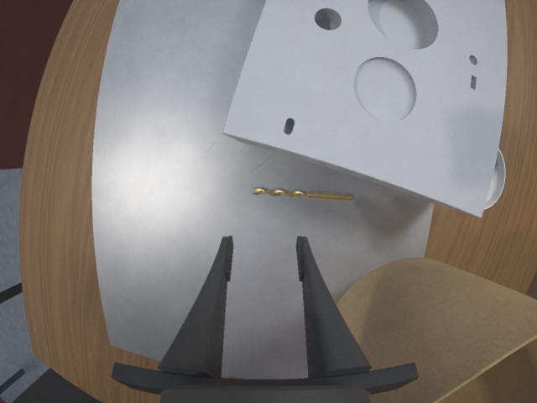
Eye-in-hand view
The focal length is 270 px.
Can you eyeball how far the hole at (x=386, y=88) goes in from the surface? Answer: ~0.4 cm
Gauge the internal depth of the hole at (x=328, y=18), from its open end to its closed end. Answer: ~1.6 cm
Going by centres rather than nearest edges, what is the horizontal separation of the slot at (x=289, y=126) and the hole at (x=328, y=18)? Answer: ~7.6 cm
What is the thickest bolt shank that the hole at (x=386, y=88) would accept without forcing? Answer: ~4.2 cm
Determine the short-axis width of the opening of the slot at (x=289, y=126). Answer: ~0.5 cm
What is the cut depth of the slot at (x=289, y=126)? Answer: ~0.9 cm
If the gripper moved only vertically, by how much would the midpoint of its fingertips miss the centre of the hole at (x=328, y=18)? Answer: ~13.2 cm
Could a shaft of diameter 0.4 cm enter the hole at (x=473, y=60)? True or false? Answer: True
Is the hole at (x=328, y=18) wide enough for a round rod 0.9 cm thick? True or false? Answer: True
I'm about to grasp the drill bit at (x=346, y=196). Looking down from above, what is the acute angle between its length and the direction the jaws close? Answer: ~3°
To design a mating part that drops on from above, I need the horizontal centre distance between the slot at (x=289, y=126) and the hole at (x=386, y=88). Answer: ~6.5 cm
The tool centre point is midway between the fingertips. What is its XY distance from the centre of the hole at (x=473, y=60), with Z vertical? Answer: ~18.3 cm
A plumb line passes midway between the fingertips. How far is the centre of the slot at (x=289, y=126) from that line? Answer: ~5.6 cm
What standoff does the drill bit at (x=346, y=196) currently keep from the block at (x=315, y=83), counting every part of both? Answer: ~1.6 cm
